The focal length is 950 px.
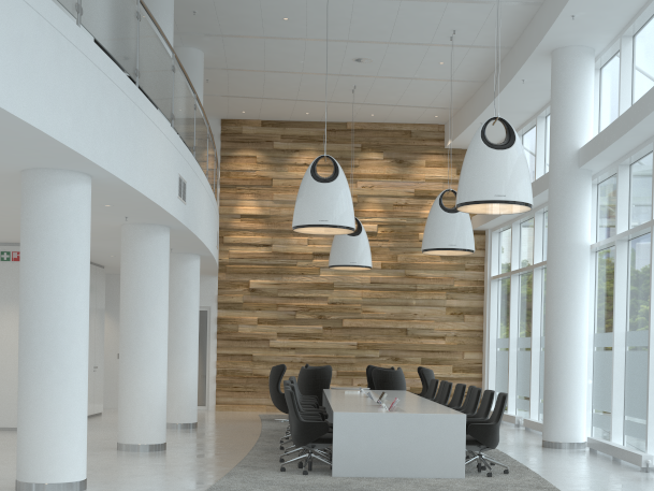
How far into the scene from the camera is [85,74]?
8754mm

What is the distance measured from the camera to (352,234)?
62.1 feet

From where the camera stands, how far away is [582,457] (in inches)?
516

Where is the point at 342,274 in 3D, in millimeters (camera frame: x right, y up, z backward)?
(348, -676, -22034)

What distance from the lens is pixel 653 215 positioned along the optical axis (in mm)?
12266

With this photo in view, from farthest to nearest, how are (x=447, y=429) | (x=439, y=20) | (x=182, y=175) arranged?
(x=439, y=20) → (x=182, y=175) → (x=447, y=429)

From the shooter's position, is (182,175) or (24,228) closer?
(24,228)

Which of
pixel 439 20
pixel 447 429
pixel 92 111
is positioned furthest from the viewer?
pixel 439 20

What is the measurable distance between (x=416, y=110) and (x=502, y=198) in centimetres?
1085

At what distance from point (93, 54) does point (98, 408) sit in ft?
39.1

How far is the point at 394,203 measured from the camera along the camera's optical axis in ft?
72.8

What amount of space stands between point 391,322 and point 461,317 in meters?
1.62

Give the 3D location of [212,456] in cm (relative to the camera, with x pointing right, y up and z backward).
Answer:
(-153, -278, -1242)

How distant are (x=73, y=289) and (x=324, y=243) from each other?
13077mm

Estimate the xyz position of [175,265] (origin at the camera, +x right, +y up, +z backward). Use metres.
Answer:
(-2.65, -0.37, -16.88)

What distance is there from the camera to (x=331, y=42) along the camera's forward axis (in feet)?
55.3

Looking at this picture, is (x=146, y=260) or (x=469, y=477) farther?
(x=146, y=260)

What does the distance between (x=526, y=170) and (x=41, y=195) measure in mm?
5214

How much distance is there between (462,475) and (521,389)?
30.7ft

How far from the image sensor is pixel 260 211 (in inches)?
873

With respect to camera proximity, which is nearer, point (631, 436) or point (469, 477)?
point (469, 477)

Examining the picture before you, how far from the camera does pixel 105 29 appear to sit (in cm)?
953

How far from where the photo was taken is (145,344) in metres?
12.9
